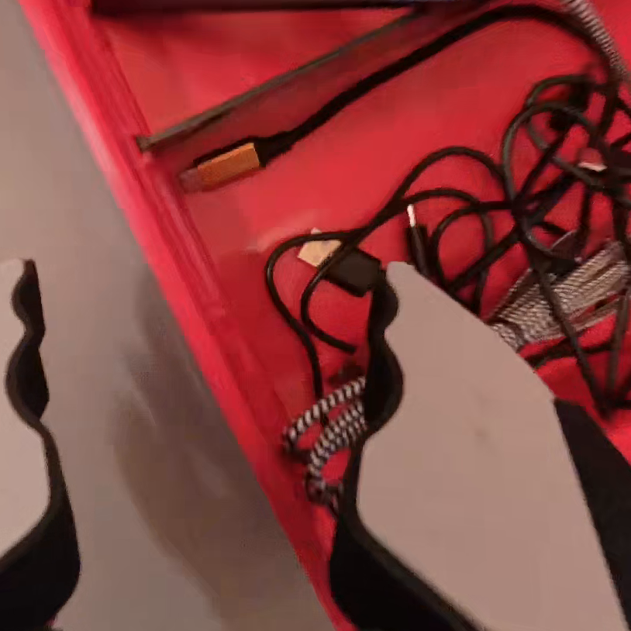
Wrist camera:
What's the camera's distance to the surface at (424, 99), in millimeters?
About 231 mm.
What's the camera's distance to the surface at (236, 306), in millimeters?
About 221 mm.
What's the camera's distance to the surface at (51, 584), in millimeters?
About 68 mm.
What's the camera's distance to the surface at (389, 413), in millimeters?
About 98 mm.
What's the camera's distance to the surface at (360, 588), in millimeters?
About 75 mm.
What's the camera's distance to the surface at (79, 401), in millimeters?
About 215 mm.
